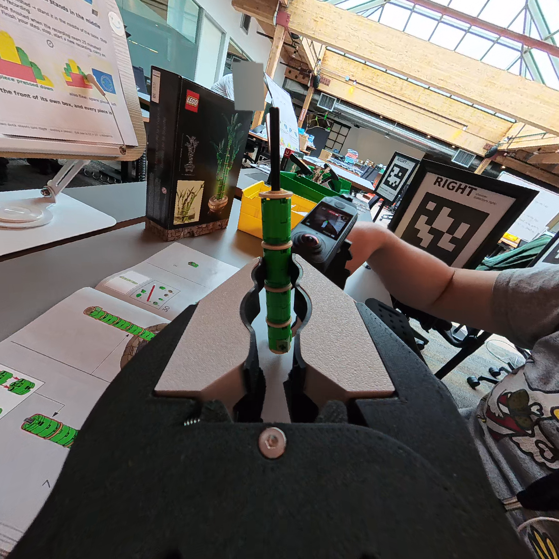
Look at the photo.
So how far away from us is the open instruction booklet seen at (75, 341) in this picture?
23.9 cm.
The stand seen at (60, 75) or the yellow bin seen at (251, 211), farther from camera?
The yellow bin.
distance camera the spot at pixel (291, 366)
31.6 cm.
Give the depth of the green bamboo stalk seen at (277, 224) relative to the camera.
11.8 cm.
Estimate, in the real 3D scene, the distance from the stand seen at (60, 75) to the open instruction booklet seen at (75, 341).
33.1 cm.
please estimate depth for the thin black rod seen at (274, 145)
10.5 cm.
